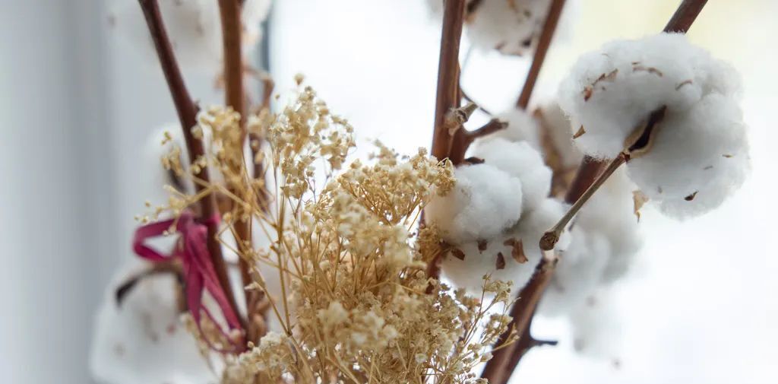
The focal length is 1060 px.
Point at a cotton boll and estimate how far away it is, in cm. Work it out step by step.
Pixel: (637, 87)
Edges: (567, 113), (719, 61)
Span in pixels = sqrt((719 - 567)^2 + (113 - 61)^2) = 161 px
True span: about 5.9 cm
Depth = focal length * true span / span in pixels = 1060 * 5.9 / 161 = 38.8 cm
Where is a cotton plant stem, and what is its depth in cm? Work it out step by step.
Pixel: (580, 203)
Edges: (541, 249), (624, 152)
Span in pixels = sqrt((624 - 541)^2 + (249 - 152)^2) = 128 px
True span: about 4.8 cm
Depth = focal length * true span / span in pixels = 1060 * 4.8 / 128 = 39.8 cm
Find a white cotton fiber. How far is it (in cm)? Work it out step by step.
Pixel: (683, 128)
Edges: (588, 54), (739, 185)
Span in pixels = sqrt((739 - 588)^2 + (185 - 54)^2) = 200 px
True span: about 7.3 cm
Depth = focal length * true span / span in pixels = 1060 * 7.3 / 200 = 38.7 cm
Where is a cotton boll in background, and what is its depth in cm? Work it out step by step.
Pixel: (504, 252)
Edges: (450, 280), (564, 208)
Span in pixels = sqrt((564 - 450)^2 + (280 - 208)^2) = 135 px
True span: about 5.6 cm
Depth = focal length * true span / span in pixels = 1060 * 5.6 / 135 = 44.0 cm
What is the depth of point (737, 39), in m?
0.647
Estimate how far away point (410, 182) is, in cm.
40.6
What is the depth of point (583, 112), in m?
0.394
